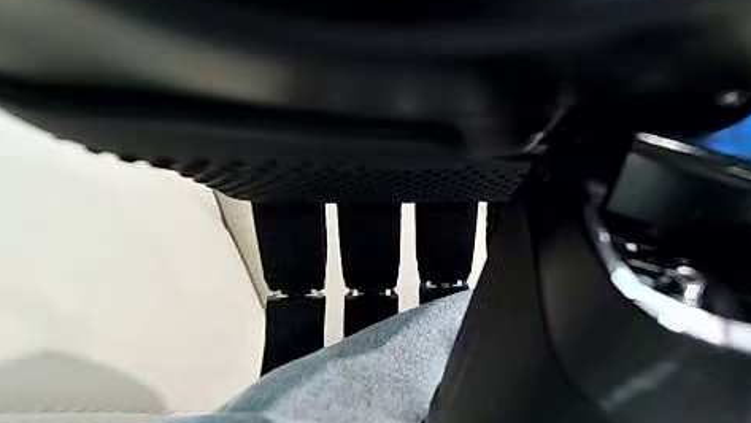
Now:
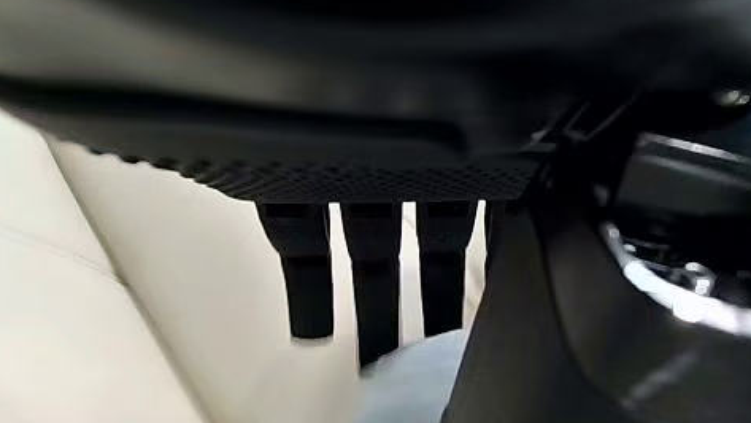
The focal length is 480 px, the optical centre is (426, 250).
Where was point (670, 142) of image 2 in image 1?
on the gripper
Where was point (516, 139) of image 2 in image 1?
on the gripper
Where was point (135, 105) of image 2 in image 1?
on the gripper
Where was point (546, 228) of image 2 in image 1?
on the gripper
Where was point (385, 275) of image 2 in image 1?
on the gripper
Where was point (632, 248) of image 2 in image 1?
on the gripper
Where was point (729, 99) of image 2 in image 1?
on the gripper
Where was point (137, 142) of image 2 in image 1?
on the gripper
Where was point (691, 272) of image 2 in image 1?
on the gripper
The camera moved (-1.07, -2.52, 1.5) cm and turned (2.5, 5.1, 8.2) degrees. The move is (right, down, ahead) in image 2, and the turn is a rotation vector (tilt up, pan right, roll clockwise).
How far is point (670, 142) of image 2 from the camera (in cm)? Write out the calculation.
Match in image 1: it moves with the camera, so can't triangulate
Estimated depth ≈ 6.0 cm
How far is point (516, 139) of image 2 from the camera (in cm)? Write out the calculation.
Match in image 1: it moves with the camera, so can't triangulate
Estimated depth ≈ 6.6 cm
